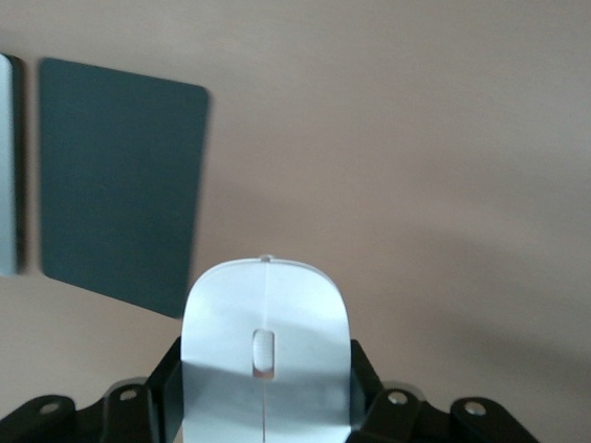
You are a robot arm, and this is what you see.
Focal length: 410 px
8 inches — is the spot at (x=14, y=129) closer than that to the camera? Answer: No
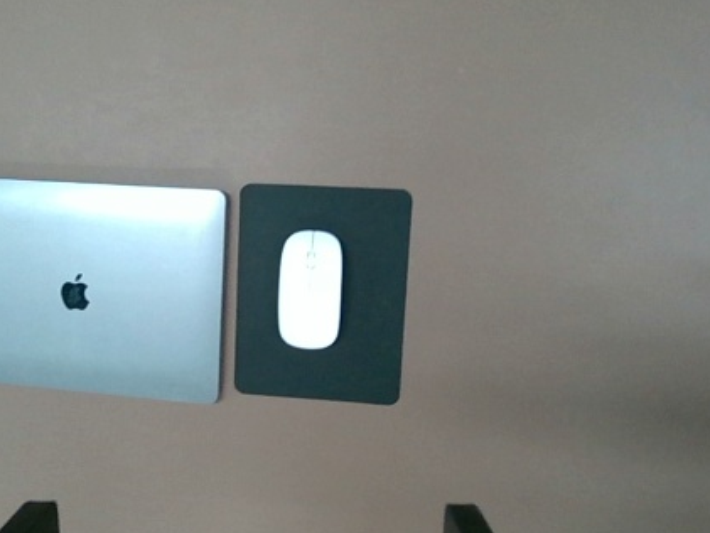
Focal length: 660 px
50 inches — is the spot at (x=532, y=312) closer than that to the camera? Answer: Yes
